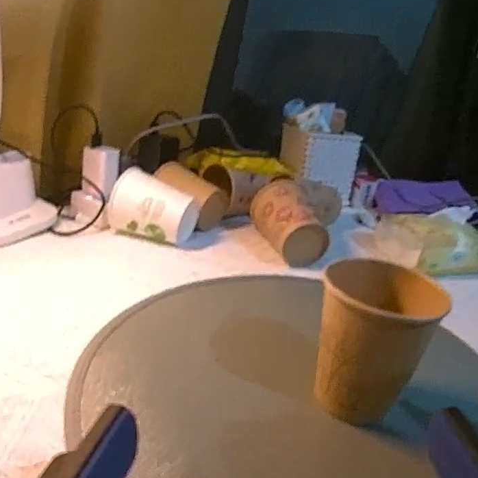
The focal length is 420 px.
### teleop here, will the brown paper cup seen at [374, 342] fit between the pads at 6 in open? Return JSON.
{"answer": true}

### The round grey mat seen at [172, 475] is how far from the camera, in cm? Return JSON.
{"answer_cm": 19.1}

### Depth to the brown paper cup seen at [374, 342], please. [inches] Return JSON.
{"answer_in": 8.1}

